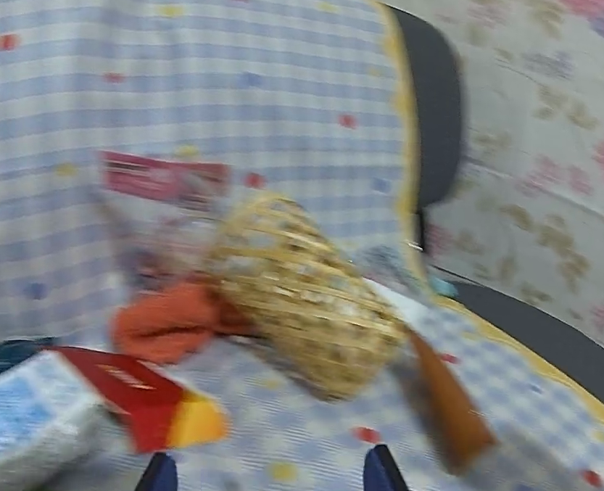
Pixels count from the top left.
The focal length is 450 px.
Tell me the distance between the camera and the pink wrapper near [162, 177]. Use cm. Use a full sentence. Answer: In camera coordinates, the pink wrapper near [162, 177] has a depth of 28.7 cm.
does the camera sit more than 40 cm from the blue-and-white milk carton near [10, 438] Answer: No
Is distance camera to pixel [542, 241] smaller than 100 cm? Answer: Yes
Compute the norm of the vector from the pink wrapper near [162, 177] to the red-and-yellow box near [148, 398]. Use cm. Use a full sentence. Answer: The estimated distance from the red-and-yellow box near [148, 398] to the pink wrapper near [162, 177] is 14.4 cm.
In this photo, does the woven basket near [307, 300] lie less than 17 cm from the point the shot was taken from? Answer: No
As seen in the photo, which lies farther from the camera: the red-and-yellow box near [148, 398] or the orange cloth near [162, 326]? Use a full sentence. Answer: Between the orange cloth near [162, 326] and the red-and-yellow box near [148, 398], the one that lies farther from the camera is the orange cloth.
Please report the distance between the lens and pixel [372, 397]. Use cm. Tell me briefly. Answer: The distance from the camera to pixel [372, 397] is 30.1 cm.
How far apart, point to point, are the woven basket near [307, 300] and pixel [410, 395]? Use cm. Use a full sentence. Answer: The distance separating the woven basket near [307, 300] and pixel [410, 395] is roughly 11.3 cm.
